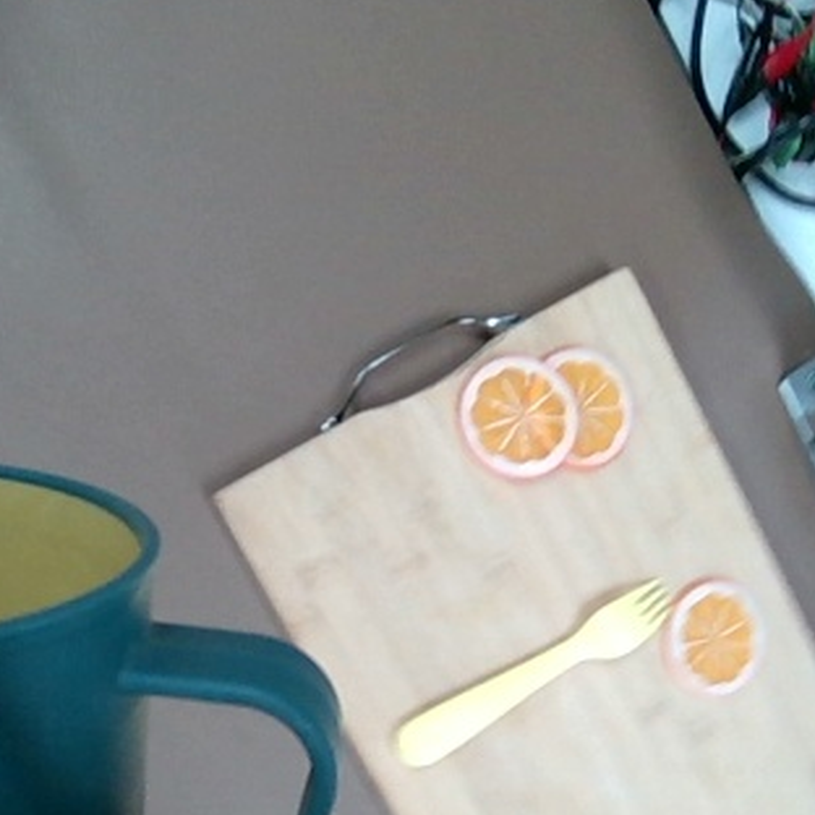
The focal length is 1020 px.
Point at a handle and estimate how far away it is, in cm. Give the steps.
Position in the image: (447, 724)
Edges: (401, 754), (573, 650)
Apparent size = sqrt((573 - 401)^2 + (754 - 650)^2) = 201 px
Physical size ≈ 9.8 cm
Depth = focal length * physical size / apparent size = 1020 * 9.8 / 201 = 49.7 cm
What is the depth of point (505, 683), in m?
0.48
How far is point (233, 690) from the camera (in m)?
0.13
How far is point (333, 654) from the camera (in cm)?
46.0
